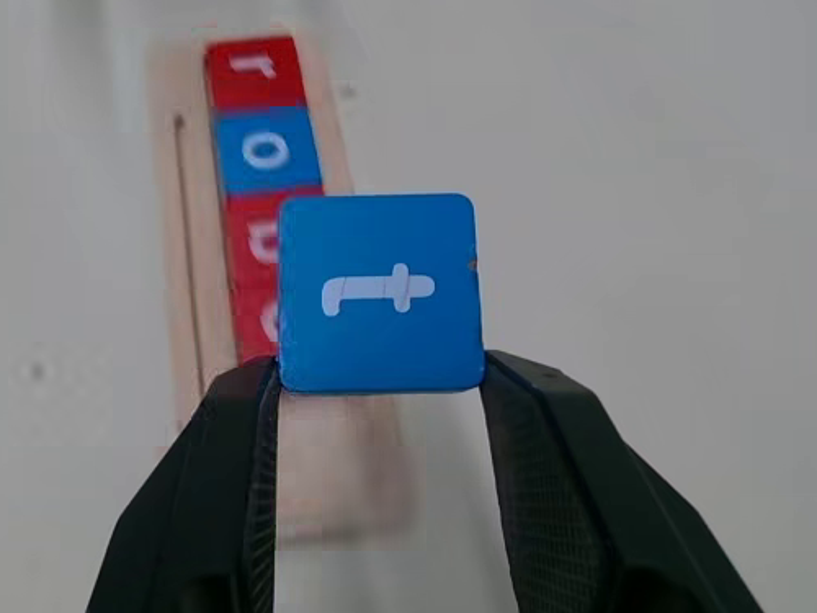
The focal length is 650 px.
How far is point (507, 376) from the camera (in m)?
0.089
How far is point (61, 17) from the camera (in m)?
0.232
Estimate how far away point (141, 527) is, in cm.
6.4
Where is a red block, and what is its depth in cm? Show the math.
Position in the image: (250, 74)
Edge pixels: (206, 78), (299, 70)
Size in pixels = sqrt((299 - 206)^2 + (78 - 70)^2) = 93 px
Actual size: about 3.2 cm
Distance = focal length * actual size / size in pixels = 650 * 3.2 / 93 = 22.4 cm
